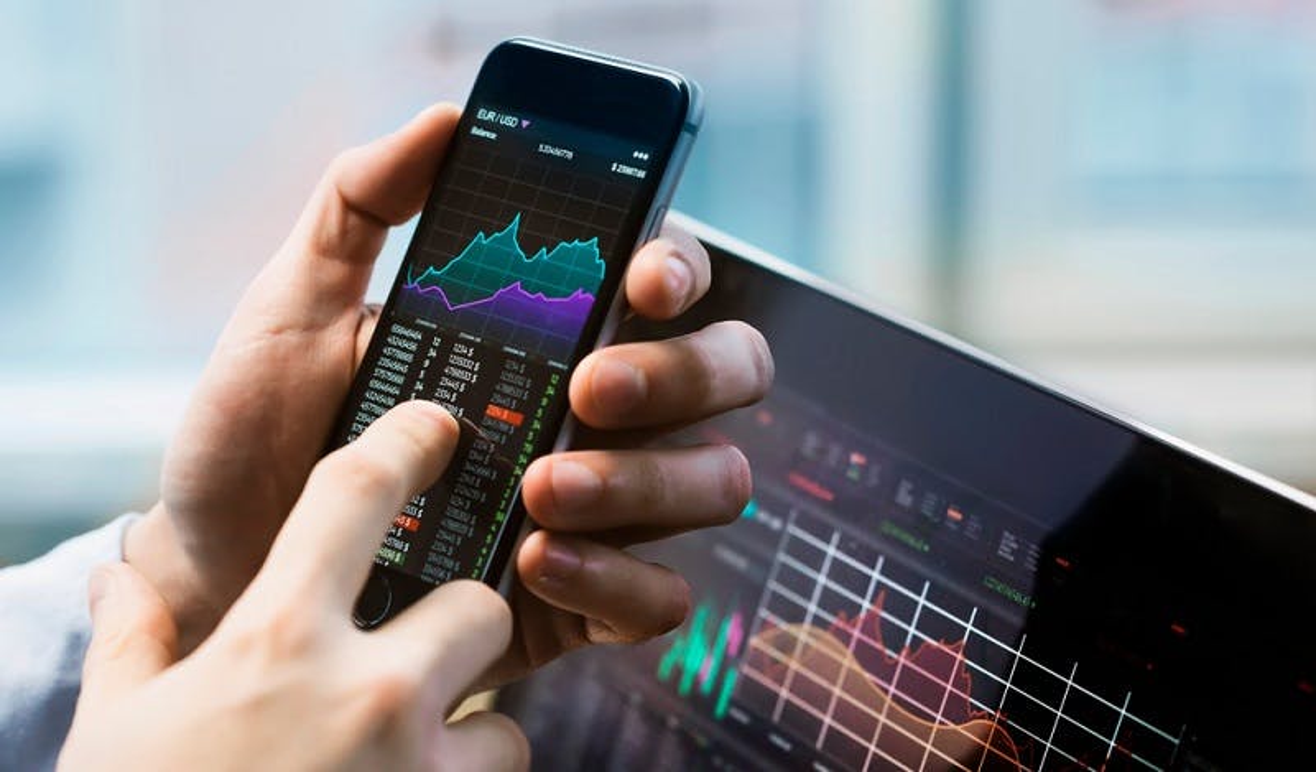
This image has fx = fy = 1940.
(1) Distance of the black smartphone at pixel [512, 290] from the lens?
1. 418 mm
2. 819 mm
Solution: 1
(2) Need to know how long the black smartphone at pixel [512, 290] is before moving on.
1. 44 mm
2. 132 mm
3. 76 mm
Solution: 2
